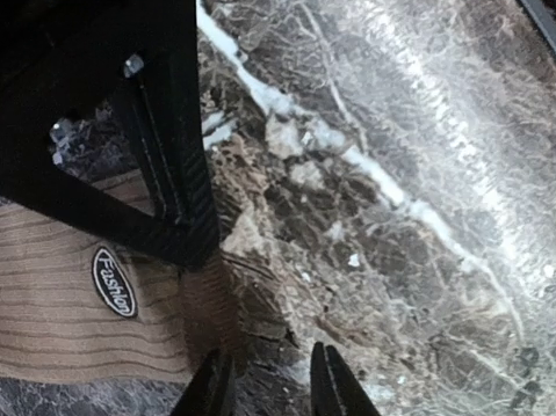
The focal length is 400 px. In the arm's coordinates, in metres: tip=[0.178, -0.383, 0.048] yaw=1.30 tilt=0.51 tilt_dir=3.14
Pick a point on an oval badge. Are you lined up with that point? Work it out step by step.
Oval badge: pixel (113, 284)
Where the gripper would land: (287, 323)
Gap right in the image ≈ -0.059 m
Gap up in the image ≈ 0.013 m
Image right, in the arm's axes = (cos(yaw), sin(yaw)) = (cos(1.30), sin(1.30)) = (0.267, 0.964)
Image up, in the arm's axes = (-sin(yaw), cos(yaw)) = (-0.964, 0.267)
Move = gap right × image right + gap up × image up = -0.059 × (0.267, 0.964) + 0.013 × (-0.964, 0.267) = (-0.028, -0.053) m
New position = tip + move = (0.178, -0.383) + (-0.028, -0.053) = (0.150, -0.436) m
Distance to move = √((-0.028)² + (-0.053)²) = 0.060 m
Lined up (within 0.02 m)? 0.060 ≥ 0.02, so no
